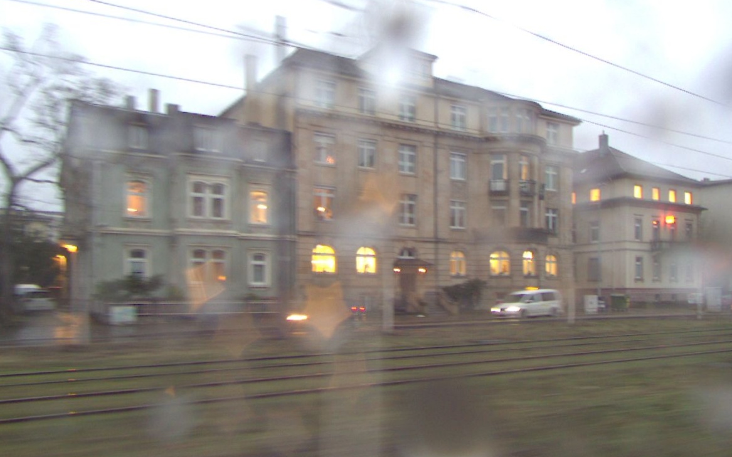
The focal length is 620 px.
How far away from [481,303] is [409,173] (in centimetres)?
1075

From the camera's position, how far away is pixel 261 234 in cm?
4015

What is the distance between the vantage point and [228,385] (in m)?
9.10

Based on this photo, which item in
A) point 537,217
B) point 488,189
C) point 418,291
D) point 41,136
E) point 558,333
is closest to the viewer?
point 558,333

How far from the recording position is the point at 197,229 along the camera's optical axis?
3650 cm

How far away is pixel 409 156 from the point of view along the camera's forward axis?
47.9m

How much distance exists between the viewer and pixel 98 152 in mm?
34956

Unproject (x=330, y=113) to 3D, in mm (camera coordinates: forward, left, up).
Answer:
(4081, 234, 711)

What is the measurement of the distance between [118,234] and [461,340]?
2533 centimetres

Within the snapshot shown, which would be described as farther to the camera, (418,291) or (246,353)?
(418,291)

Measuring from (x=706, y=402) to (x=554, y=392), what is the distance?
6.06 ft

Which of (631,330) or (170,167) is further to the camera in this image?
(170,167)

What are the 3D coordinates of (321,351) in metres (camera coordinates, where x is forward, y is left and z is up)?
(14.04, 1.03, -2.72)

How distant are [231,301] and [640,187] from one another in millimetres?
44390

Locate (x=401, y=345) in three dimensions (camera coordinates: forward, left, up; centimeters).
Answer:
(1526, -87, -279)

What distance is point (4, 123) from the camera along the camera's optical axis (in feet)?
92.4

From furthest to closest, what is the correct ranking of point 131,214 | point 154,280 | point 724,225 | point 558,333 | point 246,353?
point 724,225 > point 131,214 > point 154,280 > point 558,333 > point 246,353

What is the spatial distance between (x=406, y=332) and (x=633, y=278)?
4901 cm

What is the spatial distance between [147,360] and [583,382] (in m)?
8.40

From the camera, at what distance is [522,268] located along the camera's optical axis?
4992cm

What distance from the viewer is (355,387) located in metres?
8.84

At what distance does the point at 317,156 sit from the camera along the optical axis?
1701 inches

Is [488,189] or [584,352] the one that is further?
[488,189]
